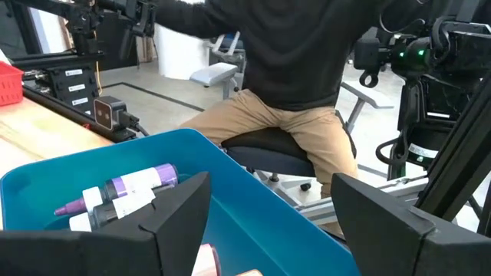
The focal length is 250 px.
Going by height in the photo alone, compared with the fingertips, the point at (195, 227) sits lower.
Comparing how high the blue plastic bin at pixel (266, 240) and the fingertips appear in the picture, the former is lower.
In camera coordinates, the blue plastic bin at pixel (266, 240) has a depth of 26.5 centimetres.
